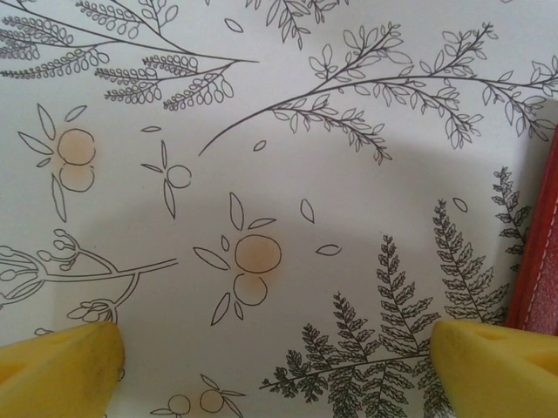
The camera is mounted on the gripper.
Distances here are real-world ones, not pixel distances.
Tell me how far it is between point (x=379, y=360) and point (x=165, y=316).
6.1 centimeters
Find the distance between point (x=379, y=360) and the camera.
9.5 centimeters
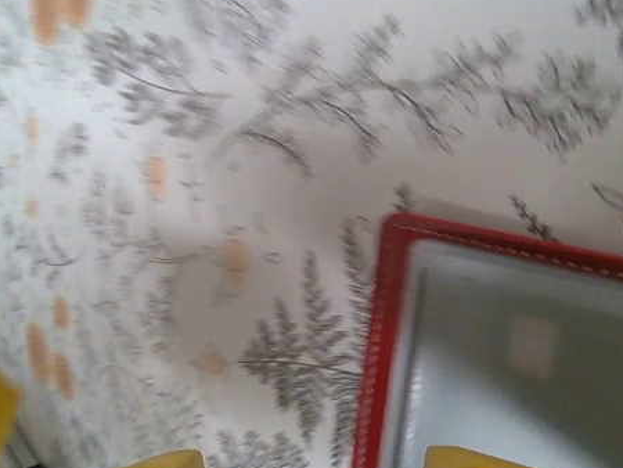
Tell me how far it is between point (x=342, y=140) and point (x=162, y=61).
9.7 centimeters
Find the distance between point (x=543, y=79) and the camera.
11.0 centimeters
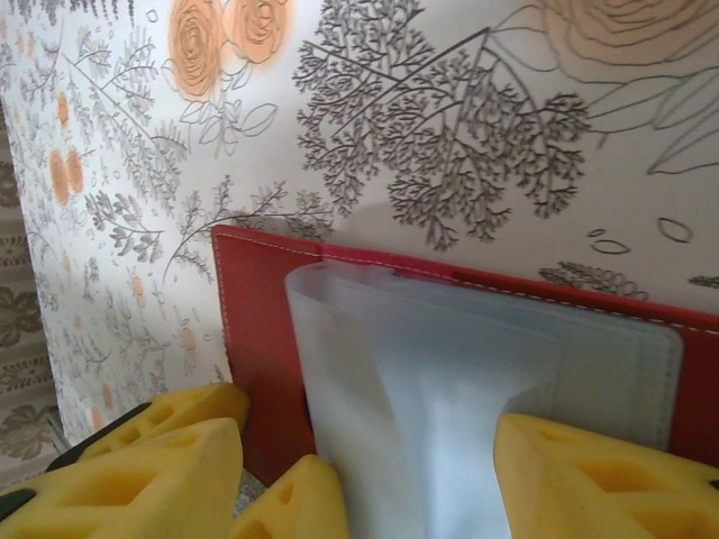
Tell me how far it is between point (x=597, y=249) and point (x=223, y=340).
15.1 centimeters
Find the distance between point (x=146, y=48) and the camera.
18.8 centimeters
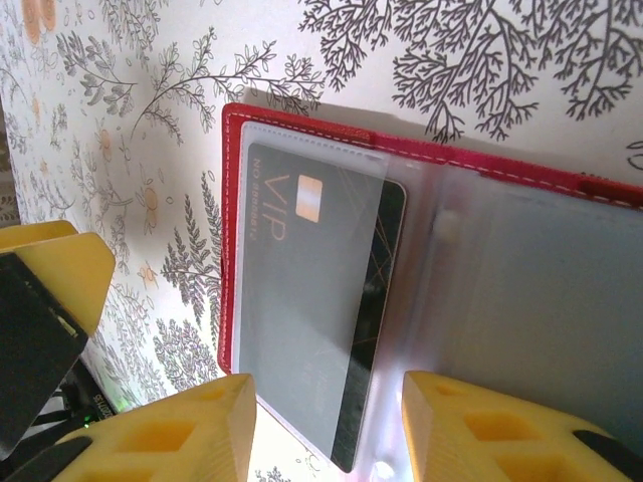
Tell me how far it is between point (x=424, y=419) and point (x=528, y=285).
3.3 centimeters
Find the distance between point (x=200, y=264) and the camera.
16.8 centimeters
